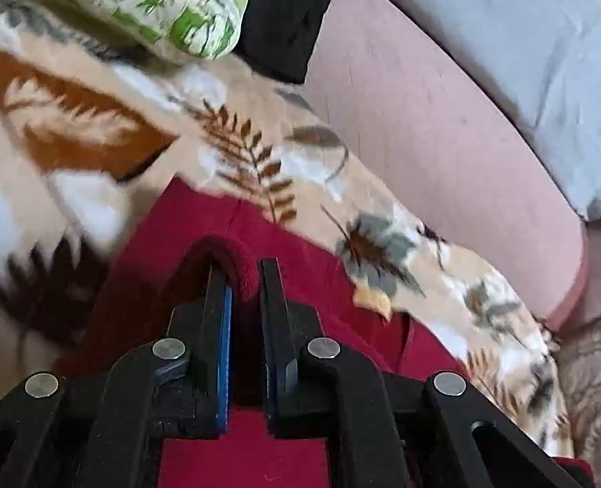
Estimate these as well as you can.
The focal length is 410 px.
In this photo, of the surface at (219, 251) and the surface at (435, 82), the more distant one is the surface at (435, 82).
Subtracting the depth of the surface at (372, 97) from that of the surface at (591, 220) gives 30.5 cm.
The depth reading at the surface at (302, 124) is 43.0 cm.
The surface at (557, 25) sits 49.0 cm from the camera.
